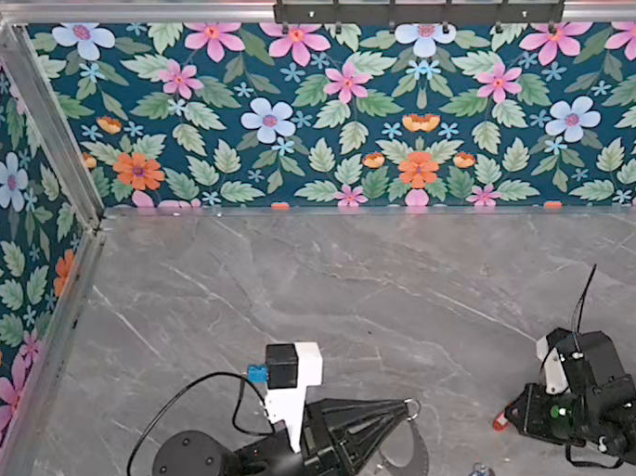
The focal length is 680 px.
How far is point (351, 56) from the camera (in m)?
1.035
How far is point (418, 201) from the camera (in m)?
1.255
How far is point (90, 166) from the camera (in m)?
1.193
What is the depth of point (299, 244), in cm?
119.2
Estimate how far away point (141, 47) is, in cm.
101.2
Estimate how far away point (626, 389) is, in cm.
76.6
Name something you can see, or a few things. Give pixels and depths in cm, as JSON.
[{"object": "black hook rail", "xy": [339, 14], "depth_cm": 93.5}]
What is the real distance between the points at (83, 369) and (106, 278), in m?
0.184
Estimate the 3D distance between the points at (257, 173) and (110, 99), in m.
0.265
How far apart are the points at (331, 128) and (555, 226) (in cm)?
43.5
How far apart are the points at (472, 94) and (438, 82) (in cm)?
5.9
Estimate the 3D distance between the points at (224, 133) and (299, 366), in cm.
68.0
